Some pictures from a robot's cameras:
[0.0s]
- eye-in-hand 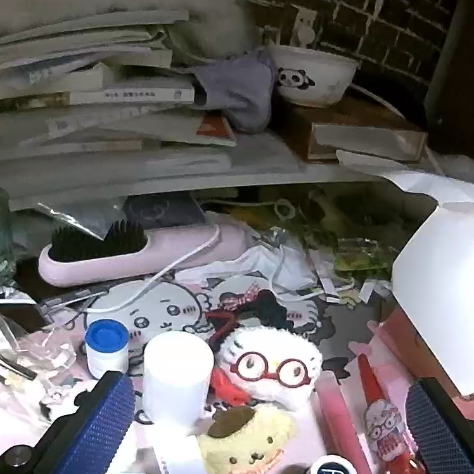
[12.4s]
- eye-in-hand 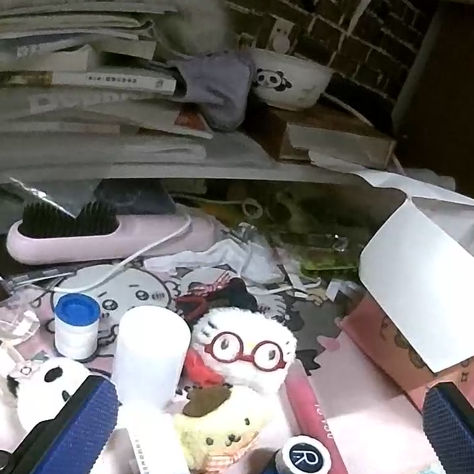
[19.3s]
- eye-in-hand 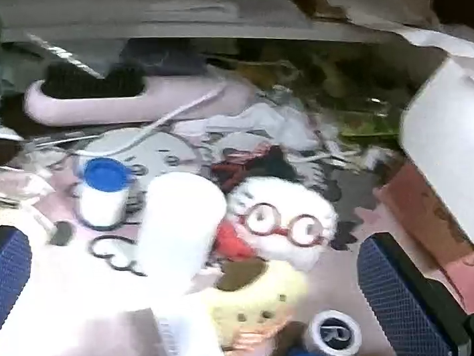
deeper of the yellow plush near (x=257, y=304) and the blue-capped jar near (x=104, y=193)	The blue-capped jar.
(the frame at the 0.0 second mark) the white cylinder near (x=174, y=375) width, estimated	3.7 centimeters.
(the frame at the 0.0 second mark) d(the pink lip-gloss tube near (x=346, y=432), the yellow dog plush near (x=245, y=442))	7.3 centimeters.
